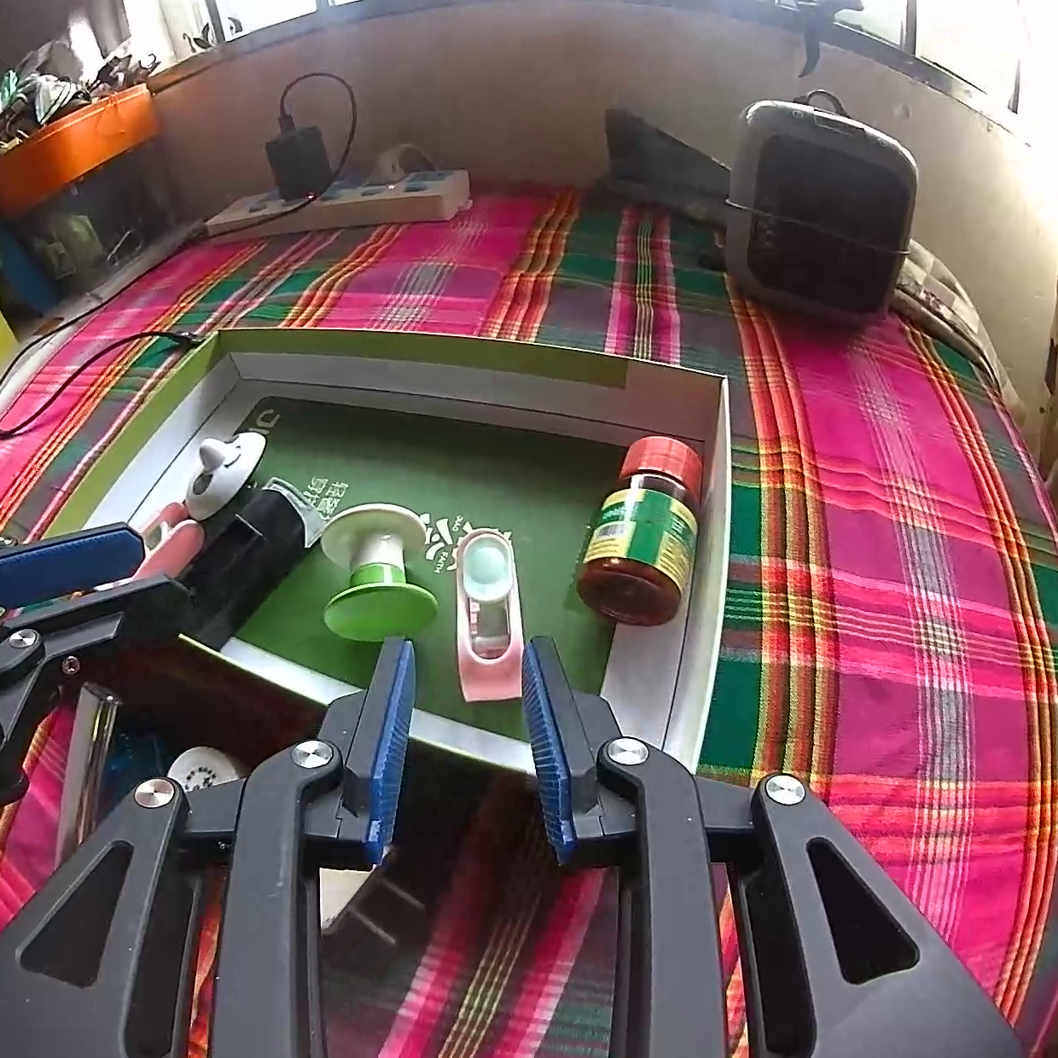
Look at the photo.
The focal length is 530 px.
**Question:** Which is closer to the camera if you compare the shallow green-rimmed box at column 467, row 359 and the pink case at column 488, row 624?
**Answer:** pink case

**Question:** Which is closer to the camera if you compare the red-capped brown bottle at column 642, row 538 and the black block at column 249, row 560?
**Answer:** red-capped brown bottle

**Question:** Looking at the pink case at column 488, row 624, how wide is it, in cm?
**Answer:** 1.8

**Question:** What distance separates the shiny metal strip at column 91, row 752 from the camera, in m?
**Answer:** 0.127

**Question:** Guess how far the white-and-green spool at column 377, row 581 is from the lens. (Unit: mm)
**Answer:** 150

